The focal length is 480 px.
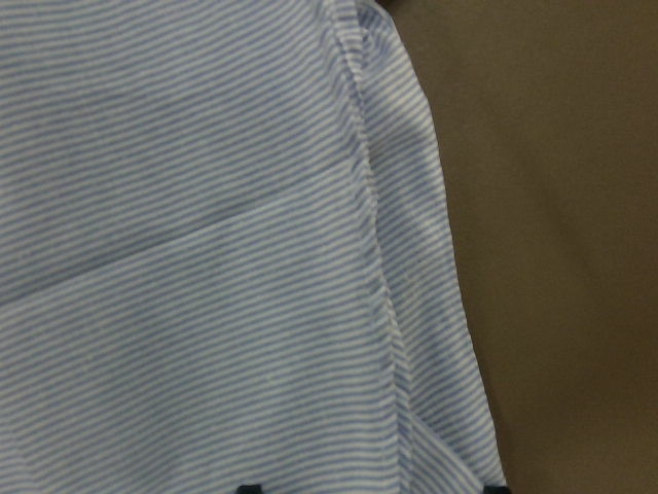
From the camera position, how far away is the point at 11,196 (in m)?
0.133

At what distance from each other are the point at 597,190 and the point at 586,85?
34 mm

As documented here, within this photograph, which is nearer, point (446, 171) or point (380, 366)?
point (380, 366)

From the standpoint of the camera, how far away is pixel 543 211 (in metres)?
0.151

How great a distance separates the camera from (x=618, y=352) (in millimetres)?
149

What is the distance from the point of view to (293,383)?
0.135 meters

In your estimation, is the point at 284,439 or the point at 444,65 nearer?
the point at 284,439

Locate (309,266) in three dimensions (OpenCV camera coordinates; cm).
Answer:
(-0.6, 0.6, 13.7)

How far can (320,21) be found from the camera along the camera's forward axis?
14.2 cm

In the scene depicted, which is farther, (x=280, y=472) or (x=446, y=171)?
(x=446, y=171)

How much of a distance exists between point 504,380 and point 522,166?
6.8 cm

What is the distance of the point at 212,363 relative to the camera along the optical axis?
0.139 metres

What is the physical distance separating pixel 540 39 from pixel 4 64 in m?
0.162

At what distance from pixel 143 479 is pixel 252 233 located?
7.6 cm

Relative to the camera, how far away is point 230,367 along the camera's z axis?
13.8cm

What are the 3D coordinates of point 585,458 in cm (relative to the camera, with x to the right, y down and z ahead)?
(8.0, 6.7, 14.8)

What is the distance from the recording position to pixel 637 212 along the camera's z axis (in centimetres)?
15.0

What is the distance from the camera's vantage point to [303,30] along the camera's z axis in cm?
14.2

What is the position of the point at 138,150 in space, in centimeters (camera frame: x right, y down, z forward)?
(-5.7, -2.8, 14.2)

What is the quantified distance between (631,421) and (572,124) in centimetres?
9.5

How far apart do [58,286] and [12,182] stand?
0.032 m
